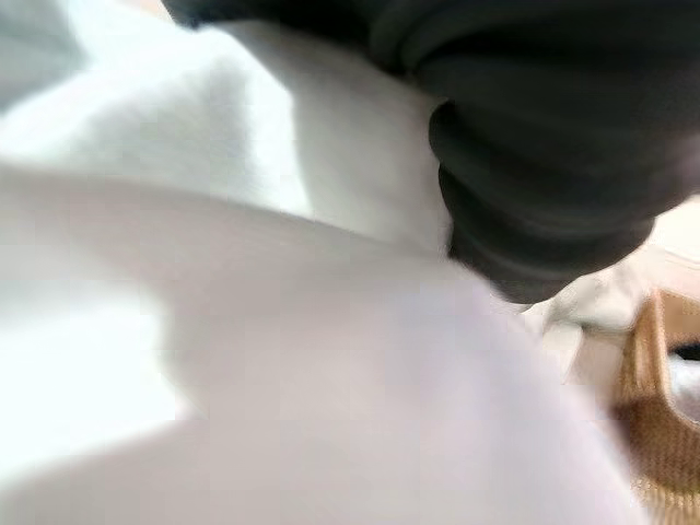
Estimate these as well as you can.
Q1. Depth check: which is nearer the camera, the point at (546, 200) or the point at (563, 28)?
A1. It's the point at (563, 28).

